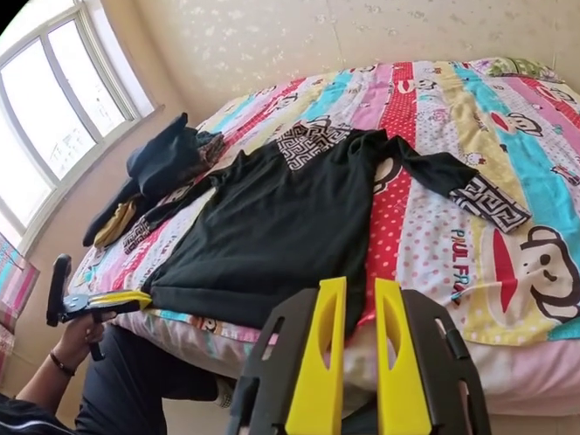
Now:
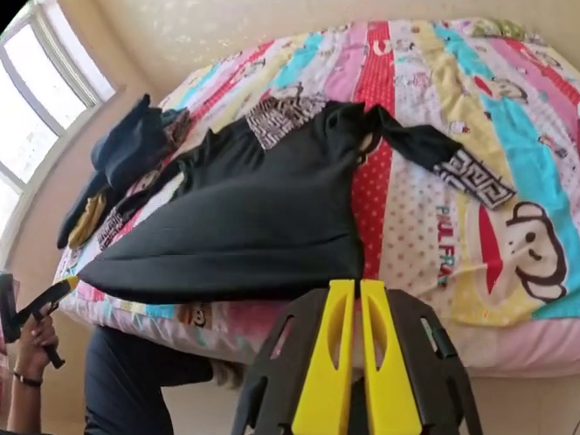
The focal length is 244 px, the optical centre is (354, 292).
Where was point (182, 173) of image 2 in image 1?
[213, 188]
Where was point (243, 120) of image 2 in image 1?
[274, 144]
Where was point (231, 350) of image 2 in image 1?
[237, 359]
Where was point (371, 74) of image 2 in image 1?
[395, 110]
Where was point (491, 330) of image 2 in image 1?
[505, 350]
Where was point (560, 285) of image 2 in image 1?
[576, 305]
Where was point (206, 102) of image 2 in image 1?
[240, 129]
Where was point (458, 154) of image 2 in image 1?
[473, 180]
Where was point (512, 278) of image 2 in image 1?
[527, 297]
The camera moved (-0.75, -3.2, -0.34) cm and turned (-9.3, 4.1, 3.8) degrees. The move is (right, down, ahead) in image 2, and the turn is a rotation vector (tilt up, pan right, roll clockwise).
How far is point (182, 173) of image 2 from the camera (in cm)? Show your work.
Match in image 1: (213, 188)
Lens distortion: too large to triangulate
Estimated depth ≈ 50.2 cm
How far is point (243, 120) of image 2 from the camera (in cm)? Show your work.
Match in image 1: (274, 144)
Lens distortion: too large to triangulate
Estimated depth ≈ 52.3 cm
